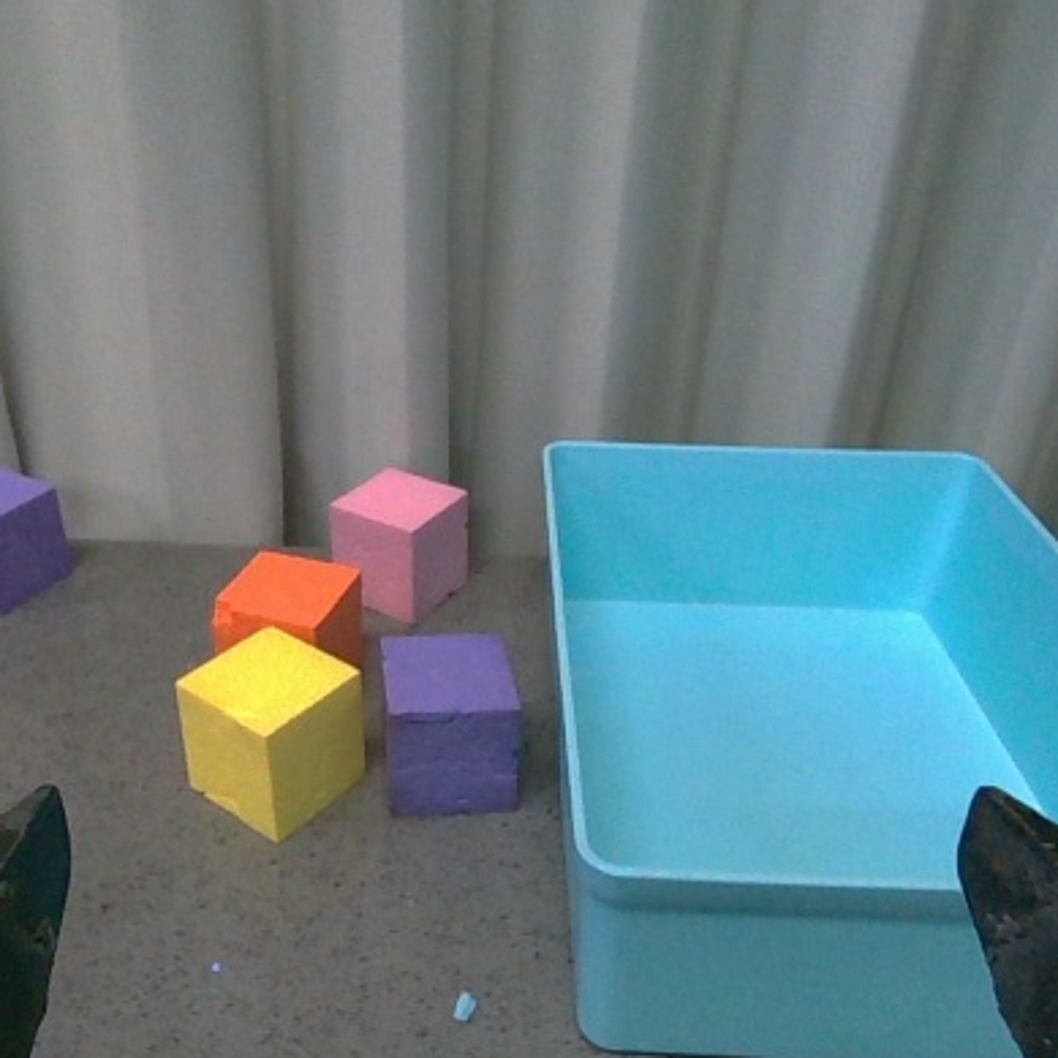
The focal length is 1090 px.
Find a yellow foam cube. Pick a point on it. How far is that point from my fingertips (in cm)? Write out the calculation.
Where the fingertips would meet: at (489, 816), depth ≈ 10.0 cm
Yellow foam cube: at (273, 722), depth ≈ 44.9 cm
Ahead = object depth − fingertip depth = 44.9 − 10.0 = 34.9 cm
Right of the fingertips ≈ -6.2 cm
Down from the fingertips ≈ 3.9 cm
Straight-line distance = √(ahead² + right² + down²) = √(34.9² + (-6.2)² + 3.9²) = 35.7 cm
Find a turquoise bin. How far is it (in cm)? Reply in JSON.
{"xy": [817, 643], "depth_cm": 60.9}
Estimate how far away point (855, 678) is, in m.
0.58
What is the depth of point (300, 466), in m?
0.73
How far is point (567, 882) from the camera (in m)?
0.45
